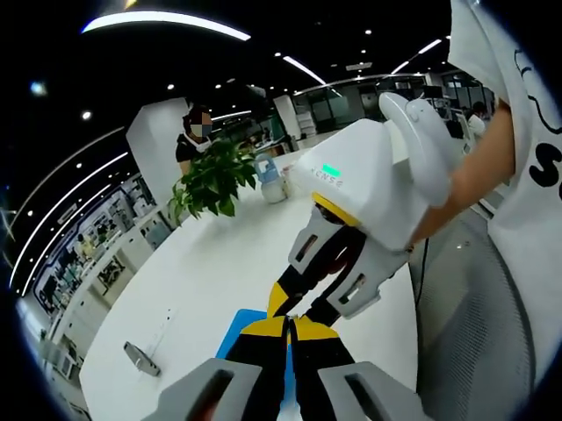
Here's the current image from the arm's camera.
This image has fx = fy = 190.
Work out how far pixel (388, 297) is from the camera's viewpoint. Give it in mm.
Looks like 278 millimeters.
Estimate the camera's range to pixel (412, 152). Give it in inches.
The camera is 2.4 inches from pixel (412, 152).
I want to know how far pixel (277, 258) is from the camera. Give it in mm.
Somewhere near 475 millimeters.
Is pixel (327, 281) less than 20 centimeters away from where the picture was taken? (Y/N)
N.
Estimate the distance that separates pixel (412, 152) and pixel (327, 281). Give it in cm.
It's about 33.6 centimeters.
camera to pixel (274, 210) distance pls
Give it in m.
It's 0.706 meters away.
